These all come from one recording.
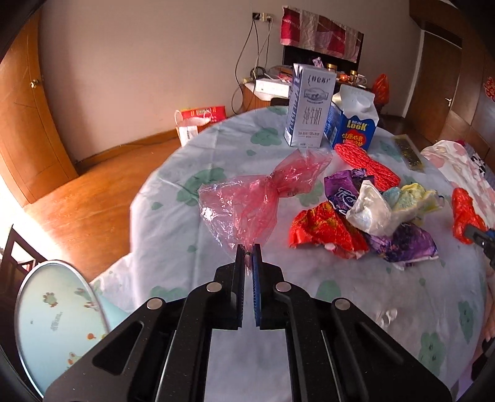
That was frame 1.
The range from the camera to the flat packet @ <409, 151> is 0.289 m.
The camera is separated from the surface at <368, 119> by 0.248 m.
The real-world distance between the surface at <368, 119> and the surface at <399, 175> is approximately 0.115 m.
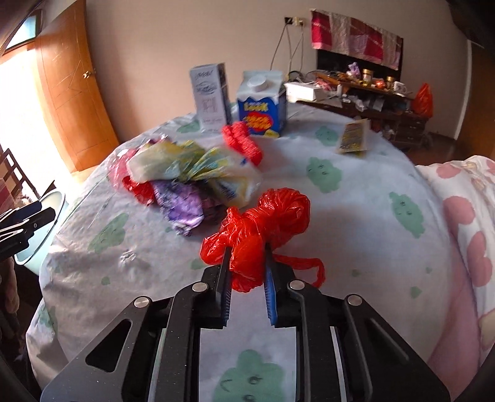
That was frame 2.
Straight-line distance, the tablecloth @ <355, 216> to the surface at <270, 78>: 0.244 m.
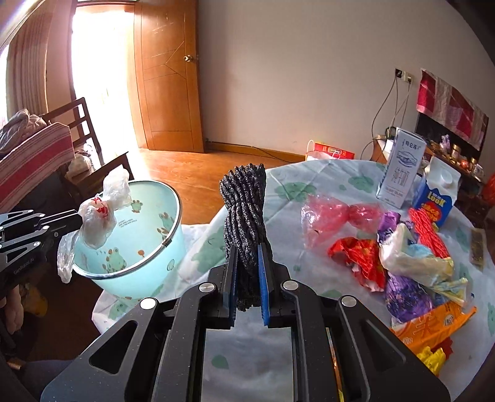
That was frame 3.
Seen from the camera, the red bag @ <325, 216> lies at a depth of 0.204 m.
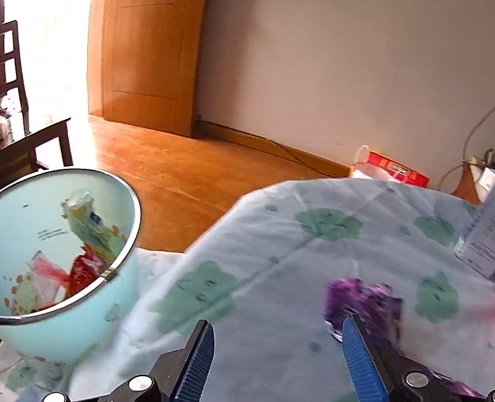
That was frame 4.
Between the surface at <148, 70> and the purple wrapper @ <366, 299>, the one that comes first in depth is the purple wrapper @ <366, 299>.
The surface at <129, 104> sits 1.956 m from the camera.
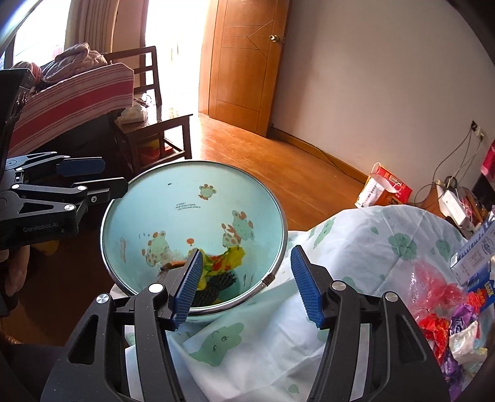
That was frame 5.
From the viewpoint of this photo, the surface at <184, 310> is 0.075 m away.
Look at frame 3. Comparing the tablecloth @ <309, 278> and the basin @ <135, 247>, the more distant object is the basin.
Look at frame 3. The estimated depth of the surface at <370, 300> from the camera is 0.148 m.
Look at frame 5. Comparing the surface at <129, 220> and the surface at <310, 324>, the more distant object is the surface at <129, 220>.
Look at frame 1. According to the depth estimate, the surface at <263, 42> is 1.152 m from the camera.
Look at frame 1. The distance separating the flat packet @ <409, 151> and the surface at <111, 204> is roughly 1.424 m.
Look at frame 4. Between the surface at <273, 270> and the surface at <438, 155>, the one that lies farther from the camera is the surface at <438, 155>.
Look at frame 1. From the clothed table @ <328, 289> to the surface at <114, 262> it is 1.005 m.
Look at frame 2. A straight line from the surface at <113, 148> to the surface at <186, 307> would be 2.099 m long.
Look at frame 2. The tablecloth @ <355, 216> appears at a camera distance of 0.173 m.
